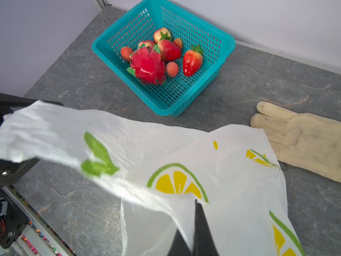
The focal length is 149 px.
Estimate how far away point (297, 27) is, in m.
0.403
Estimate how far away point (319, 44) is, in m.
0.409
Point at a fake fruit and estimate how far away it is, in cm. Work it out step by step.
Location: (156, 60)
Opposite edges: (130, 66), (164, 65)
Span in the image = sqrt((164 - 130)^2 + (66 - 65)^2) = 34 px
True span: about 9.1 cm
Distance from the camera = focal length * true span / span in the image = 149 * 9.1 / 34 = 39.9 cm
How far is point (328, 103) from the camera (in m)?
0.388
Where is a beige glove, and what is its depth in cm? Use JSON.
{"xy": [316, 147], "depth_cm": 34.9}
